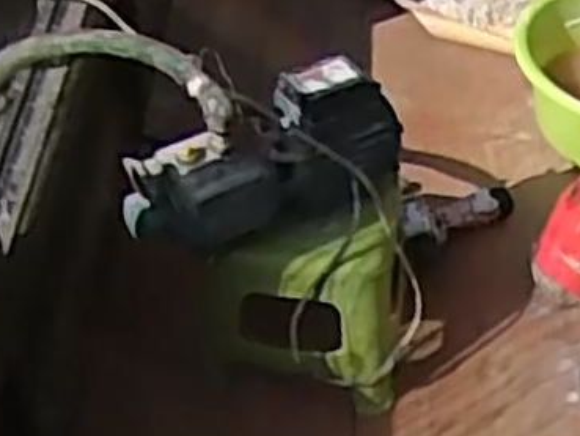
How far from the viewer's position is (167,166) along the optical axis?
138.0cm

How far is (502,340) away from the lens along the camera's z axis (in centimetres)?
173.0

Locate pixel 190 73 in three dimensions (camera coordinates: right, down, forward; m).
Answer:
(-0.124, -0.182, 1.418)

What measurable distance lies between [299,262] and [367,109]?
22.0cm

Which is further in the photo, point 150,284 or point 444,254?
point 444,254

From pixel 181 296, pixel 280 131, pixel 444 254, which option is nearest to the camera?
pixel 280 131

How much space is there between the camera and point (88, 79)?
76.30 inches

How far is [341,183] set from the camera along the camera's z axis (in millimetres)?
1464

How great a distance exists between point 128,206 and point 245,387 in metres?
0.330

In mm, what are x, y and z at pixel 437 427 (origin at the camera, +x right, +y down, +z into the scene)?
(217, 307, 1606)

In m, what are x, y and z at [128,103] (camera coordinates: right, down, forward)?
(-0.288, -0.203, 2.004)

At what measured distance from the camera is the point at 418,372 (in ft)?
5.462

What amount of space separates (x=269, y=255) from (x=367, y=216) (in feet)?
0.473

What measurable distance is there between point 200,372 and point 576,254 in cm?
59.5

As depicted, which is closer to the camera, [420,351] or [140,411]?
[140,411]

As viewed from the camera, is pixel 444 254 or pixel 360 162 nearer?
pixel 360 162

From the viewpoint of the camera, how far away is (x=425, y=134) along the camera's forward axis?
6.924 feet

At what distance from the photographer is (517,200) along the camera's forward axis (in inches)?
75.55

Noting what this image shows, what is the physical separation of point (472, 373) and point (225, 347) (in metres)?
0.390

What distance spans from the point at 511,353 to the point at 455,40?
0.853 m

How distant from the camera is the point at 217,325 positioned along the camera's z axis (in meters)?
1.567

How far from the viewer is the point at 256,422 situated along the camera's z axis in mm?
1547

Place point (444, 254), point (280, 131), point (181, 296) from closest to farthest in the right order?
point (280, 131), point (181, 296), point (444, 254)
